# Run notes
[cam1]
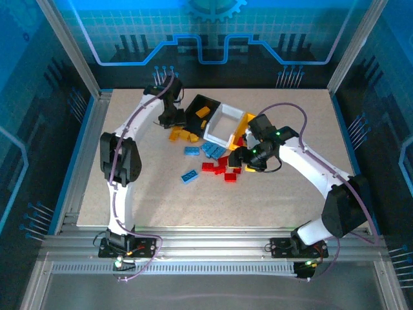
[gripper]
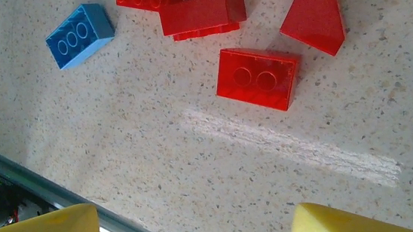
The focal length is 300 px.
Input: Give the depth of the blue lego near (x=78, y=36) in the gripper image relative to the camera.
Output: 253 mm
